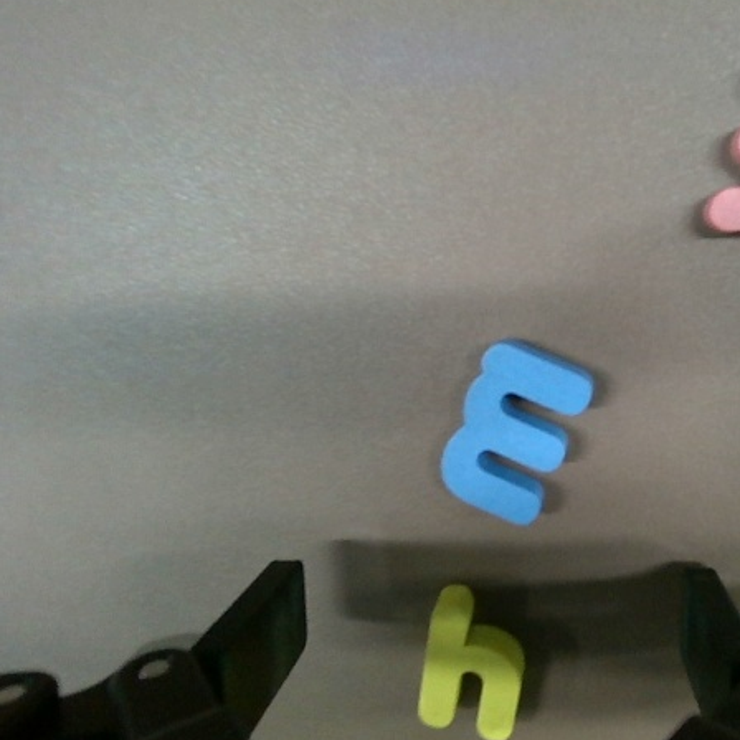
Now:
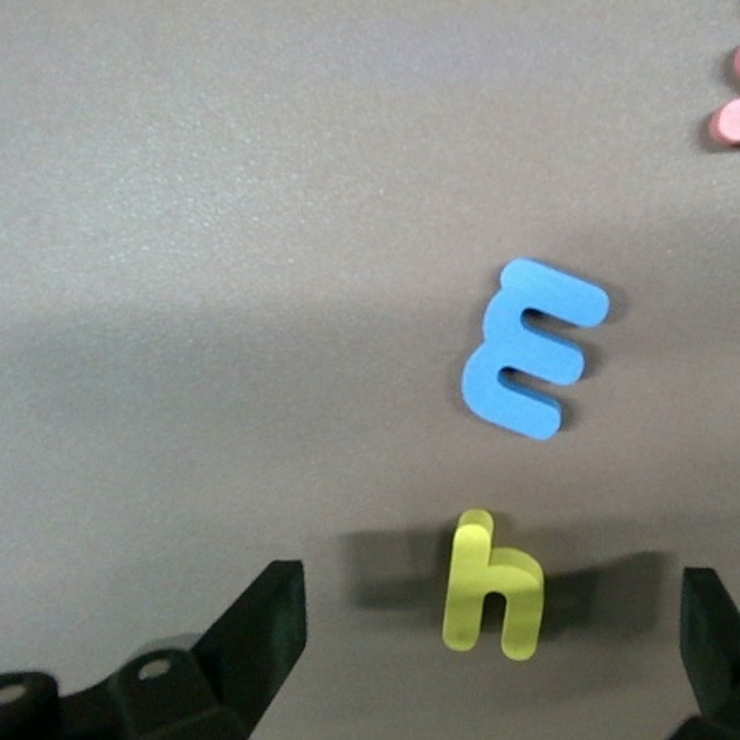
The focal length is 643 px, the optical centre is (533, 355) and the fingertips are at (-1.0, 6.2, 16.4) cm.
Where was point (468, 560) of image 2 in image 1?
[444, 639]
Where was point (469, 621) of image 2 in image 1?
[445, 699]
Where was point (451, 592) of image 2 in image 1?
[427, 669]
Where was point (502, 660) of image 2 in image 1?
[478, 739]
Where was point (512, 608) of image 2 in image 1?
[489, 691]
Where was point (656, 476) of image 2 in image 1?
[641, 564]
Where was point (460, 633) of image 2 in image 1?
[435, 710]
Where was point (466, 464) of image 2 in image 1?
[447, 541]
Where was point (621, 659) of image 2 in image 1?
out of view
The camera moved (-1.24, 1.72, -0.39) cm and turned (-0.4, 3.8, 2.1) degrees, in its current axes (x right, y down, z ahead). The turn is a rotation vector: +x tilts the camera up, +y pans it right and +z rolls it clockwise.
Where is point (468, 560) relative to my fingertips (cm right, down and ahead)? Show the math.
In image 1: (444, 639)
Lens distortion: small
With the camera's turn undone = (444, 639) rotated by (0.4, -3.8, -2.1) degrees = (411, 641)
Shift in y = 641 - 560 = 81 px
Pixels from centre = 641 - 355 = 286 px
Depth = (focal length * move down - pixels from centre * move ahead) / shift = (643 * 1.72 - 286 * (-0.39)) / 81 = (1105.96 - (-111.54)) / 81 = 1217.5 / 81 = 15.0 cm
Right of the camera = (x - centre x) * depth / focal length = (468 - 533) * 15.0 / 643 = -1.5 cm
Down from the camera = (y - centre y) * depth / focal length = (560 - 355) * 15.0 / 643 = 4.8 cm
From the fingertips = (right, down, depth) - fingertips = (-1.5, 4.8, 15.0) - (-1.0, 6.2, 16.4) = (-0.5, -1.4, -1.4) cm
Would the fingertips close on that exact spot? maybe
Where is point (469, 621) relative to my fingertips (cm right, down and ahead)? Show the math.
In image 1: (445, 699)
Lens distortion: small
With the camera's turn undone = (445, 699) rotated by (0.4, -3.8, -2.1) degrees = (414, 701)
Shift in y = 701 - 621 = 80 px
Pixels from centre = 701 - 355 = 346 px
Depth = (focal length * move down - pixels from centre * move ahead) / shift = (643 * 1.72 - 346 * (-0.39)) / 80 = (1105.96 - (-134.94)) / 80 = 1240.9 / 80 = 15.5 cm
Right of the camera = (x - centre x) * depth / focal length = (469 - 533) * 15.5 / 643 = -1.5 cm
Down from the camera = (y - centre y) * depth / focal length = (621 - 355) * 15.5 / 643 = 6.4 cm
From the fingertips = (right, down, depth) - fingertips = (-1.5, 6.4, 15.5) - (-1.0, 6.2, 16.4) = (-0.5, 0.2, -0.9) cm
Would the fingertips close on that exact spot? yes
